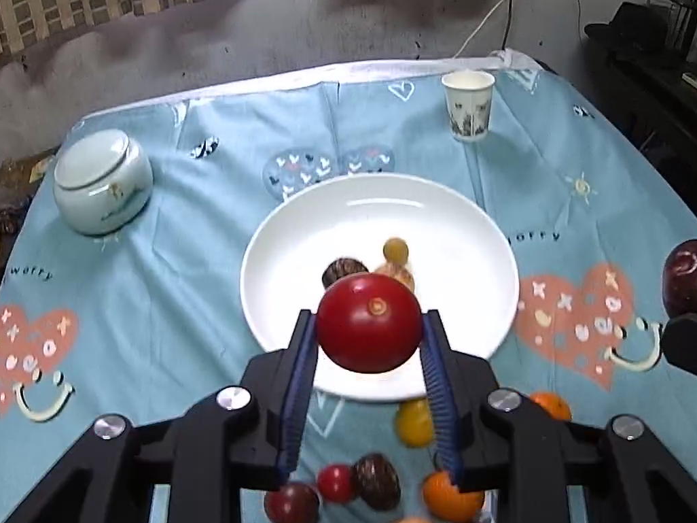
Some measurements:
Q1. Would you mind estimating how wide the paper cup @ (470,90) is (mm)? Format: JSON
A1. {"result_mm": 60}

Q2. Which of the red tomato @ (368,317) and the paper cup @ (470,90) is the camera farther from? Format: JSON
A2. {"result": "paper cup"}

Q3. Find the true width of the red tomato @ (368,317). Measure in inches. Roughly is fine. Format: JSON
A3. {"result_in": 1}

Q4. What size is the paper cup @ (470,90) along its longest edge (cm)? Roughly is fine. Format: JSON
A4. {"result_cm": 10}

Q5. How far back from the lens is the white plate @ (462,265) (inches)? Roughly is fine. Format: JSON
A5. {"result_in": 16}

